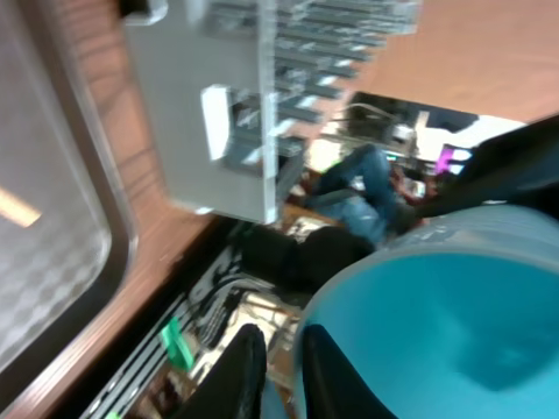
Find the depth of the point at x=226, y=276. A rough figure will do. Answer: 42 centimetres
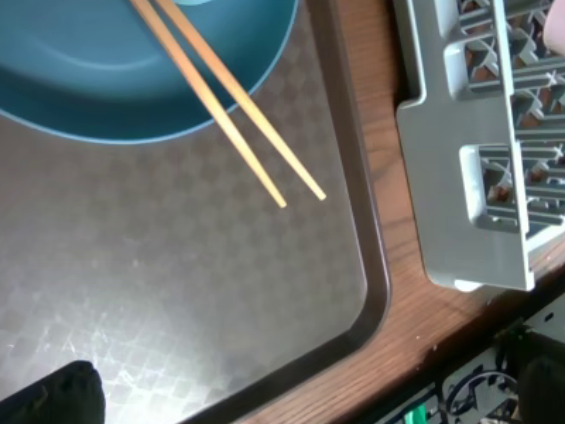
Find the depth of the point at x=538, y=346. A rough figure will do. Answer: 41 centimetres
